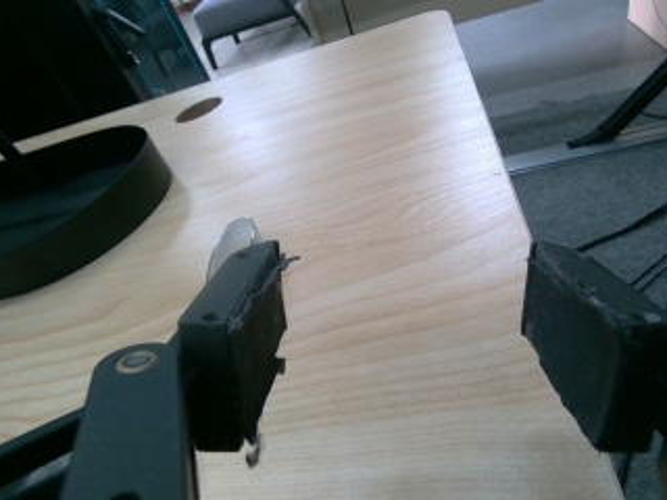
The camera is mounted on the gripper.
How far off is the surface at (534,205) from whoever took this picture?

Approx. 115.4 cm

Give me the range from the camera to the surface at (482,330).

Approx. 15.1 cm

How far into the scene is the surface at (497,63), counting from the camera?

Approx. 183.3 cm

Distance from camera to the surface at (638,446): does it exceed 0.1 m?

No

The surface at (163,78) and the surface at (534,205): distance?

Approx. 139.1 cm

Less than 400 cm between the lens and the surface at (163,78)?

Yes

